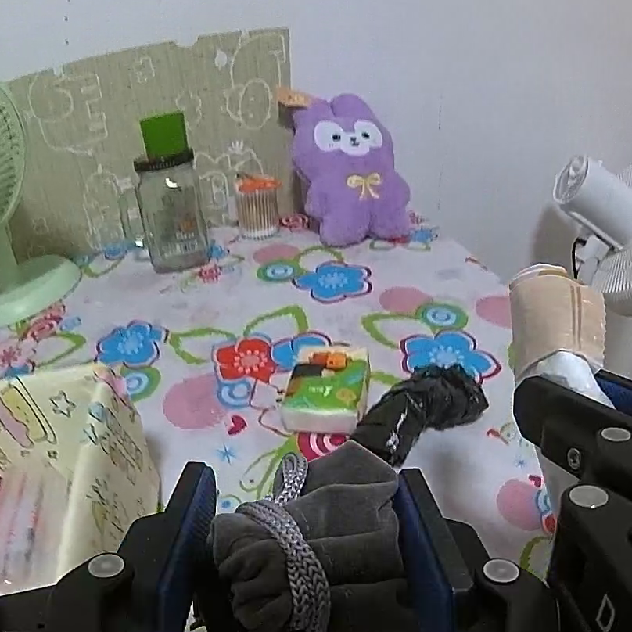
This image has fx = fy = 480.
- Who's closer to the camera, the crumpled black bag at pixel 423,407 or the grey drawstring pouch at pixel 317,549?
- Should be the grey drawstring pouch.
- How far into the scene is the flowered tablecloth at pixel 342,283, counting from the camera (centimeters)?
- Its depth is about 49.2 centimeters.
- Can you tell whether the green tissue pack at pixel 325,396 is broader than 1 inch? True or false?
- True.
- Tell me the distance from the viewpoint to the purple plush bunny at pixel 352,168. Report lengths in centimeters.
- Around 55.1 centimeters.
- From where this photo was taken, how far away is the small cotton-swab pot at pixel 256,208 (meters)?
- Close to 0.597 meters.
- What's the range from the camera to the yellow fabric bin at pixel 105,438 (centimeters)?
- 20.5 centimeters or so.
